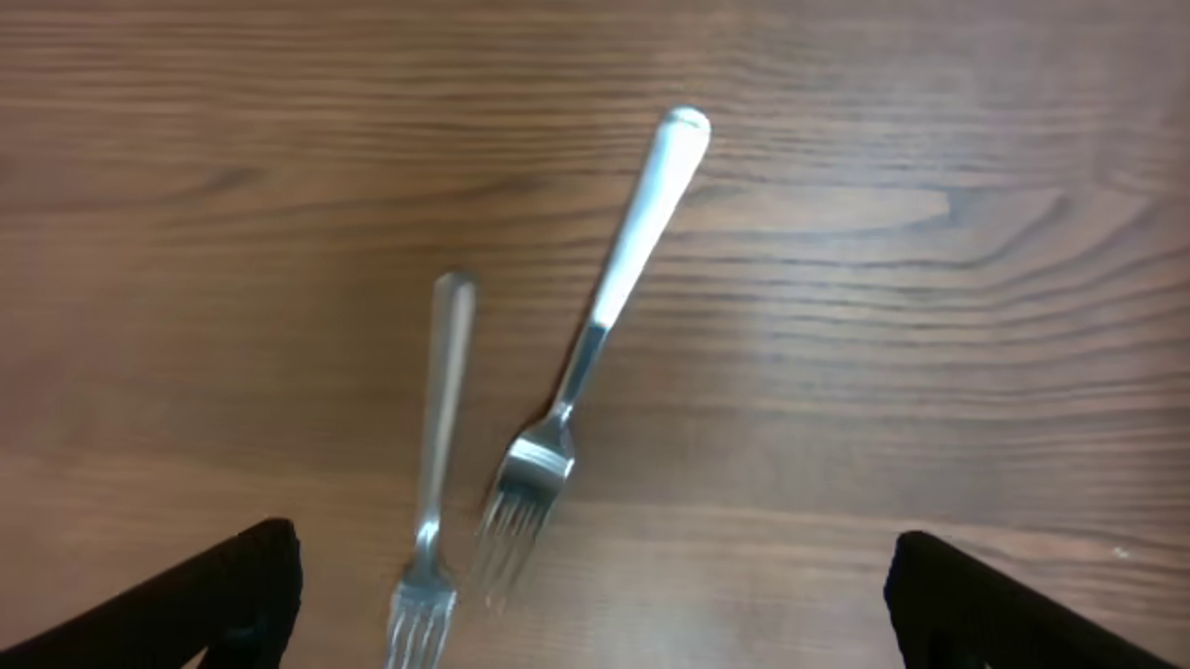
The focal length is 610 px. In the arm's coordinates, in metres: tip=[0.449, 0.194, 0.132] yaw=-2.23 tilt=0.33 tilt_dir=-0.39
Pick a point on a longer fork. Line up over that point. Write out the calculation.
Longer fork: pixel (599, 344)
Where the gripper would land: (627, 376)
Gap right in the picture ≈ -0.011 m
Gap up in the picture ≈ 0.012 m
Picture right, in the arm's axes = (cos(yaw), sin(yaw)) = (cos(-2.23), sin(-2.23)) = (-0.612, -0.790)
Picture up, in the arm's axes = (-sin(yaw), cos(yaw)) = (0.790, -0.612)
Move = gap right × picture right + gap up × picture up = -0.011 × (-0.612, -0.790) + 0.012 × (0.790, -0.612) = (0.016, 0.001) m
Target = tip + move = (0.449, 0.194) + (0.016, 0.001) = (0.465, 0.195) m
Length of the move = √(0.016² + 0.001²) = 0.016 m
Already lined up (within 0.02 m)? 0.016 < 0.02, so yes
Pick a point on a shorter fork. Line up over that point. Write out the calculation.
Shorter fork: pixel (441, 446)
Where the gripper would land: (627, 376)
Gap right in the picture ≈ -0.074 m
Gap up in the picture ≈ -0.031 m
Picture right, in the arm's axes = (cos(yaw), sin(yaw)) = (cos(-2.23), sin(-2.23)) = (-0.612, -0.790)
Picture up, in the arm's axes = (-sin(yaw), cos(yaw)) = (0.790, -0.612)
Move = gap right × picture right + gap up × picture up = -0.074 × (-0.612, -0.790) + (-0.031) × (0.790, -0.612) = (0.021, 0.077) m
Target = tip + move = (0.449, 0.194) + (0.021, 0.077) = (0.470, 0.271) m
Length of the move = √(0.021² + 0.077²) = 0.080 m
Already lined up (within 0.02 m)? 0.080 ≥ 0.02, so no
